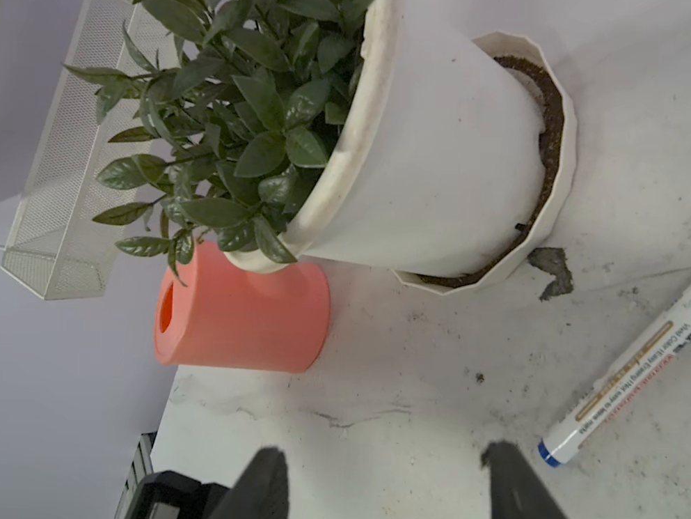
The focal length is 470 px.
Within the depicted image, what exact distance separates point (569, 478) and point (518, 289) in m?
0.089

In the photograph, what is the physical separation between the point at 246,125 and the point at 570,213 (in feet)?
0.566

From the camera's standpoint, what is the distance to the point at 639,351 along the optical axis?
0.644ft

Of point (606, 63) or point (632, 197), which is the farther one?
point (606, 63)

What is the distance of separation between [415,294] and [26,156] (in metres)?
0.522

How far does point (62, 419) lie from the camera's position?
71.9 cm

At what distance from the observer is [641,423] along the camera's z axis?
0.204 metres

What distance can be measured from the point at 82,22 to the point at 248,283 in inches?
16.40

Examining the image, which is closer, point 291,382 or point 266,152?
point 266,152

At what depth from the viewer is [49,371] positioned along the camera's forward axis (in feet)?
2.263

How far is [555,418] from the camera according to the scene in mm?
237

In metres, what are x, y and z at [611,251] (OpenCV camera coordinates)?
(0.132, -0.004, 0.223)

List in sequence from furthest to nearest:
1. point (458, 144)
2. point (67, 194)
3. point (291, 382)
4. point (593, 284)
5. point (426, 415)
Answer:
point (67, 194) → point (291, 382) → point (426, 415) → point (593, 284) → point (458, 144)

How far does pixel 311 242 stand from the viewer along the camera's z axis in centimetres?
19.2

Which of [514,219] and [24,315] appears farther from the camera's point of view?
[24,315]

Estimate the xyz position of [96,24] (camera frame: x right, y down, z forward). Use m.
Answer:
(-0.298, -0.267, 0.563)

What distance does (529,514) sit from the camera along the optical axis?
0.075 meters

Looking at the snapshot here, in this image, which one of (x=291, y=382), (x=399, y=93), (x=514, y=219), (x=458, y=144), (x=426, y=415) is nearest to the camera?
(x=399, y=93)

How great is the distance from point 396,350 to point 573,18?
0.234 m

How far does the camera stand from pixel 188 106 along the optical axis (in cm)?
19.8

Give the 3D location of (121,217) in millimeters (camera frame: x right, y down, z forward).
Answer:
(-118, -22, 259)

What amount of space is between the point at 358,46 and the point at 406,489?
0.252 m

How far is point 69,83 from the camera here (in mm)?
575
